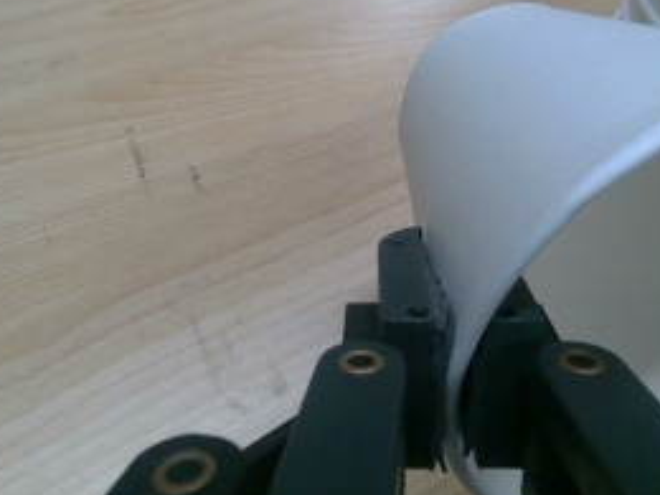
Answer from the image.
From where this photo was taken, how far away is the surface at (519, 184)? Use metres. Digits only.

0.075

Judging by depth only, is the surface at (67, 351) nearer to the viewer than the surface at (295, 135)? True or false?

True

The surface at (31, 143) vs the surface at (564, 427): is the first one nearer the camera? True or false?

False

